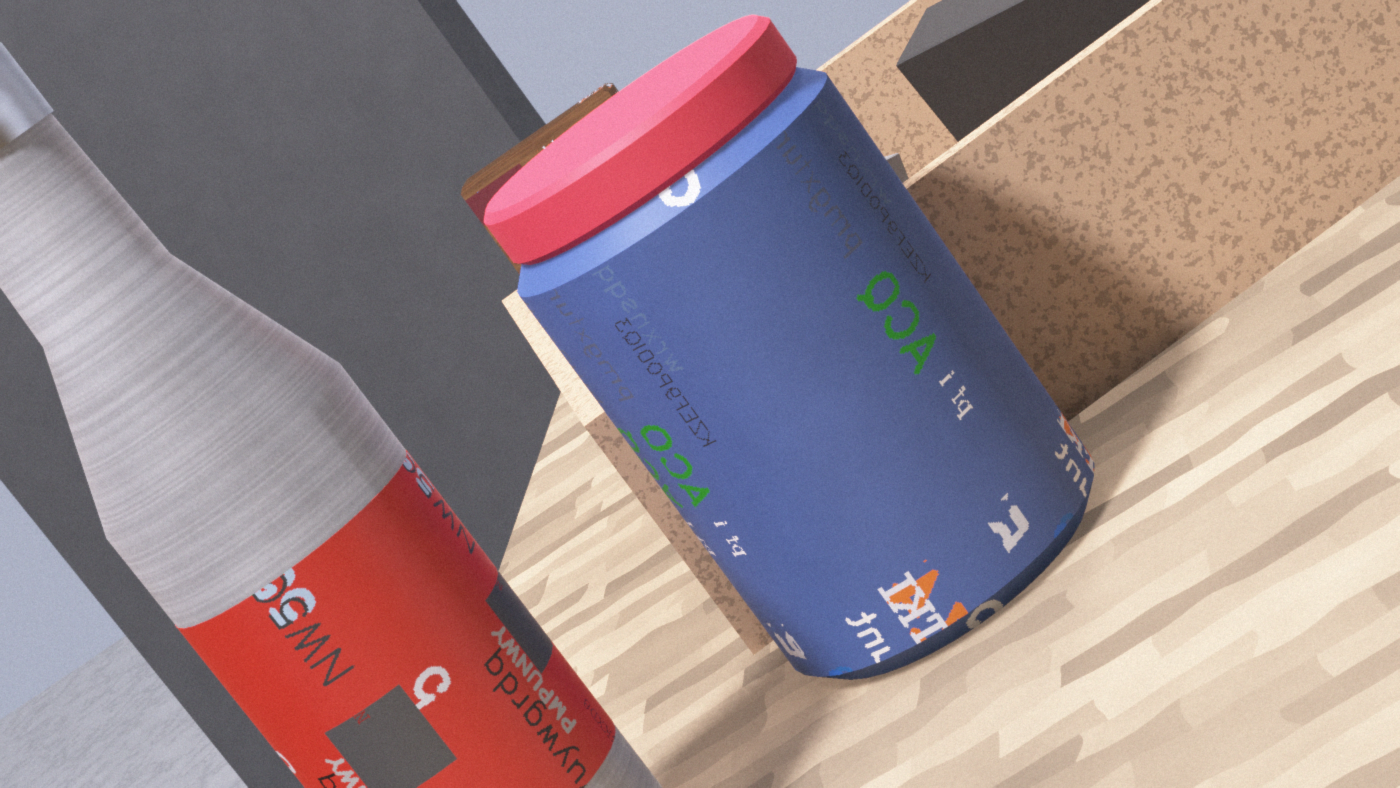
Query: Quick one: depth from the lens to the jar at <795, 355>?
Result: 59.6 centimetres.
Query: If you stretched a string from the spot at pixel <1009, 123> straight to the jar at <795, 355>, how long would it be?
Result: 12.3 centimetres.
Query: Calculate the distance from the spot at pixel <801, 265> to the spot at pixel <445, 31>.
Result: 230.0 centimetres.
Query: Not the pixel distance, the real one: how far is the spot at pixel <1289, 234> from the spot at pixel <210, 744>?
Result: 385.6 centimetres.
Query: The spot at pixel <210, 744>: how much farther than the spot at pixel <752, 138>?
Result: 379.8 centimetres.
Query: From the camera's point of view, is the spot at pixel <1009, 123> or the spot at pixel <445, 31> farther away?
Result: The spot at pixel <445, 31>.
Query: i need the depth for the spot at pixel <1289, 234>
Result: 70.3 centimetres.
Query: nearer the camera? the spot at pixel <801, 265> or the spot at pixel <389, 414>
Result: The spot at pixel <801, 265>.
